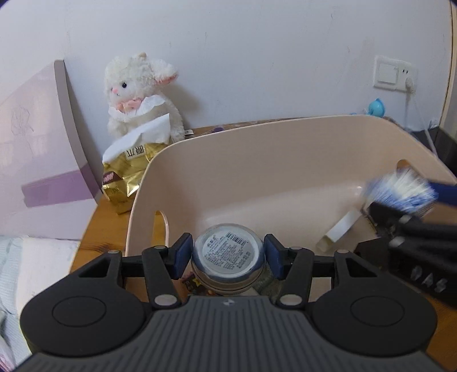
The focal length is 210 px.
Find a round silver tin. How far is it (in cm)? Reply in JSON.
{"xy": [227, 261], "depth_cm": 12.7}
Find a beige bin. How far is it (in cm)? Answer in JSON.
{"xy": [286, 178], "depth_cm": 26.7}
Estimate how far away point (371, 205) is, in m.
0.140
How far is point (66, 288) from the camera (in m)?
0.053
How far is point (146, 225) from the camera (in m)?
0.159
